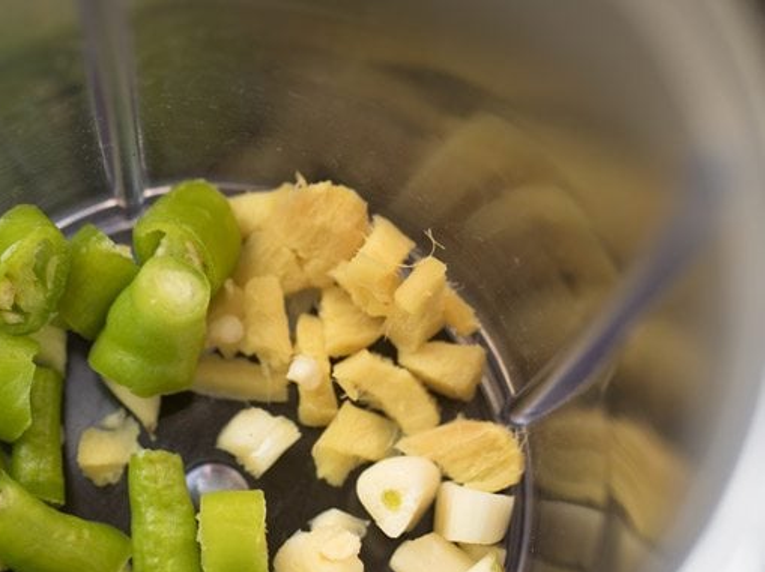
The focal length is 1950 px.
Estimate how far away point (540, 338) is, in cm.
28.9
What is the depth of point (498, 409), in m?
0.300
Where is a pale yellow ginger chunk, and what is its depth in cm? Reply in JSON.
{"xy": [307, 234], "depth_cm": 29.1}
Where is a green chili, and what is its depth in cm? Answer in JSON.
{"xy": [48, 542], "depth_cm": 27.3}
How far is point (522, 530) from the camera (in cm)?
29.4
